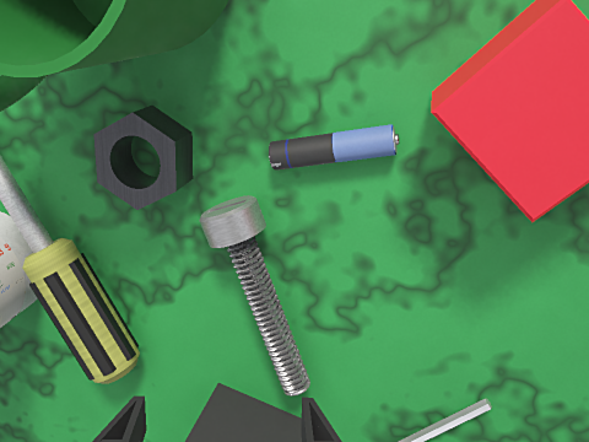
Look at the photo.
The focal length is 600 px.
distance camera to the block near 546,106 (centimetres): 16.0
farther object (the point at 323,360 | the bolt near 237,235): point at 323,360
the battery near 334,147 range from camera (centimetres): 20.8
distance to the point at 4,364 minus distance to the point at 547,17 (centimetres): 13.7
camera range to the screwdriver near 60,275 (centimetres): 23.9
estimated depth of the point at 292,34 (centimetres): 20.8
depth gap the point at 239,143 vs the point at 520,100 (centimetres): 6.5
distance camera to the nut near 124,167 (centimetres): 23.0
